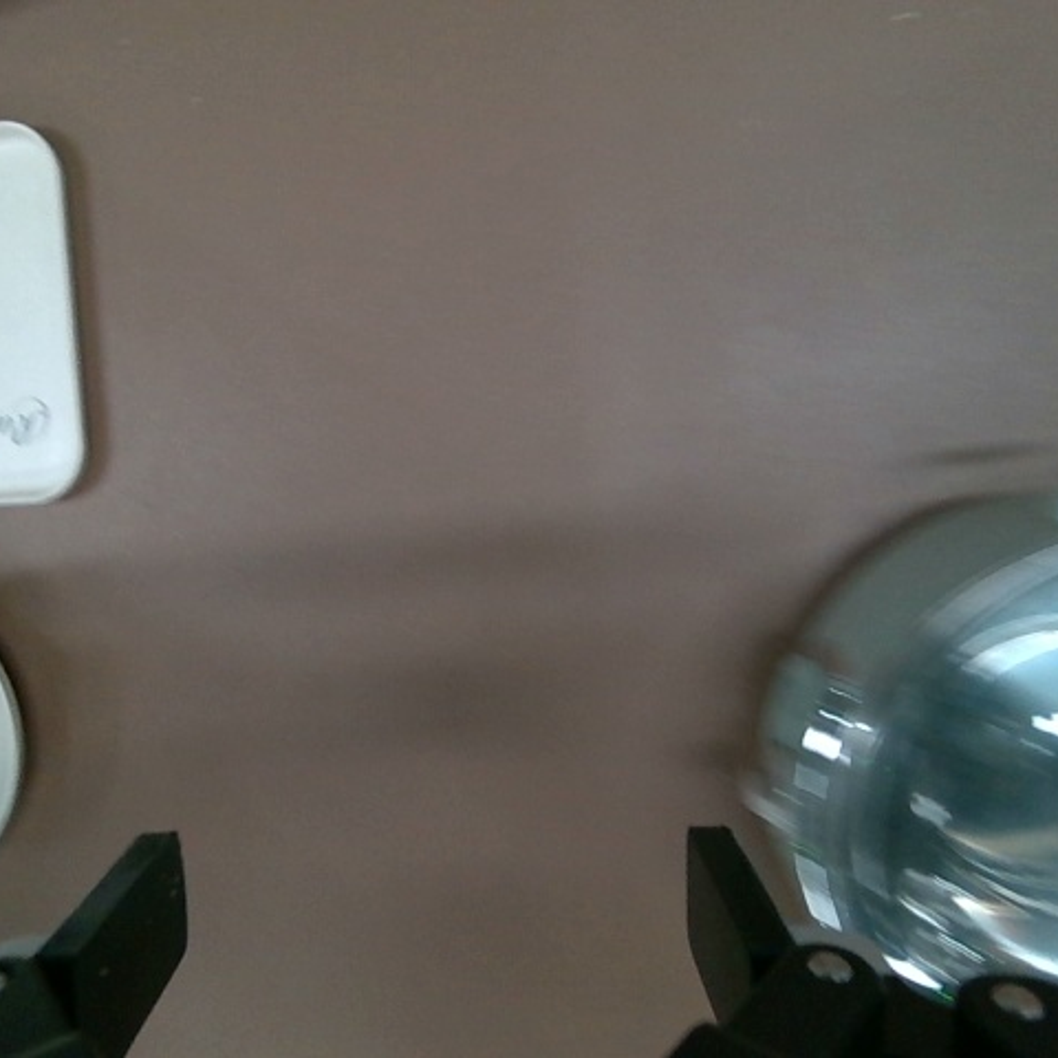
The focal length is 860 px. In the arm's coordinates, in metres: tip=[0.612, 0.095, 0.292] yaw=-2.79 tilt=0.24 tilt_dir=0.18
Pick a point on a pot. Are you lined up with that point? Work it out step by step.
Pot: at (975, 792)
Where the gripper would land: (597, 604)
Offset right in the image ≈ 0.172 m
Offset up in the image ≈ -0.073 m
Image right, in the arm's axes = (cos(yaw), sin(yaw)) = (cos(-2.79), sin(-2.79)) = (-0.939, -0.344)
Image up, in the arm's axes = (-sin(yaw), cos(yaw)) = (0.344, -0.939)
Move = offset right * image right + offset up * image up = 0.172 * (-0.939, -0.344) + (-0.073) * (0.344, -0.939) = (-0.187, 0.009) m
New position = tip + move = (0.612, 0.095) + (-0.187, 0.009) = (0.425, 0.104) m
Length of the move = sqrt((-0.187)^2 + 0.009^2) = 0.187 m
Lined up (within 0.02 m)? 0.187 >= 0.02, so no
